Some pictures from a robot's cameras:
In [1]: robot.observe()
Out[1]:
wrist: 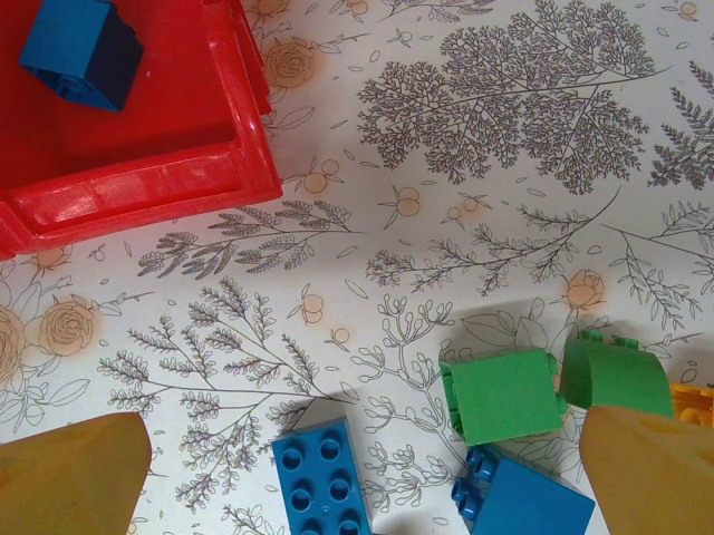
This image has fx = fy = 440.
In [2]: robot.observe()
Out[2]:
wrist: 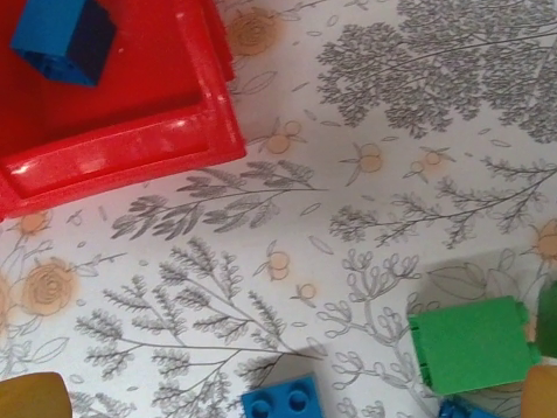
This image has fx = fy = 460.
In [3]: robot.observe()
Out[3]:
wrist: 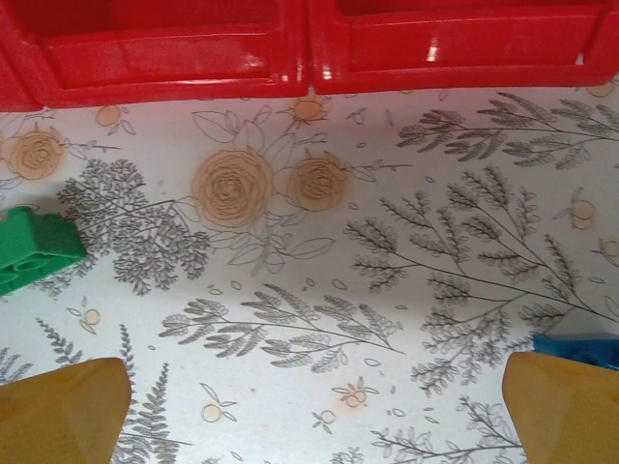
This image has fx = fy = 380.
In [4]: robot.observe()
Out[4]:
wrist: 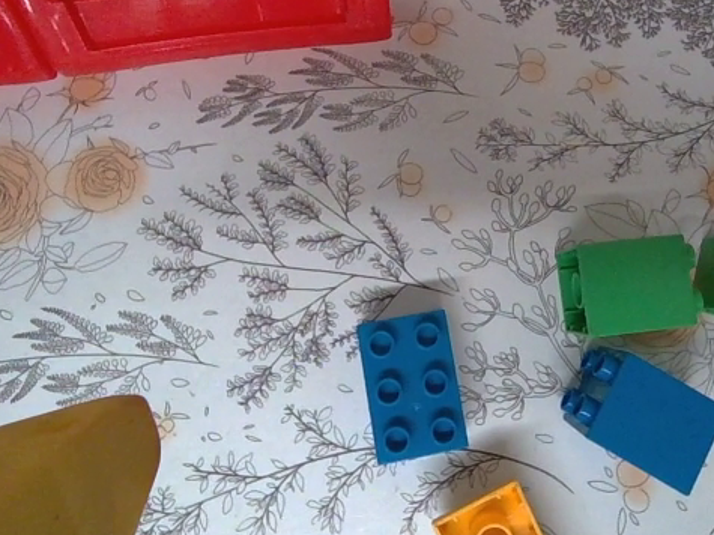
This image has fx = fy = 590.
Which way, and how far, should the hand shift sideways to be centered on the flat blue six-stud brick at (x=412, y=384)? 1.1 cm left
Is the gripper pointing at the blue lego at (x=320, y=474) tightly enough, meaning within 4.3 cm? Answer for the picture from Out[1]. no
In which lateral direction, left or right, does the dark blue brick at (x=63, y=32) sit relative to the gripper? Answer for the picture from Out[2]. left
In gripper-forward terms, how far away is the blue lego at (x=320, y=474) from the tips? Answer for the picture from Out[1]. 5.6 cm
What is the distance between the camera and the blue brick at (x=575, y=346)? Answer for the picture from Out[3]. 14.3 cm
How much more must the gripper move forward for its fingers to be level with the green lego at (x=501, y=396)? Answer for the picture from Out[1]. 6.2 cm
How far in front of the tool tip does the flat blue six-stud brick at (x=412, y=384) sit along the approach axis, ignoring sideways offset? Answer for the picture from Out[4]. 8.7 cm
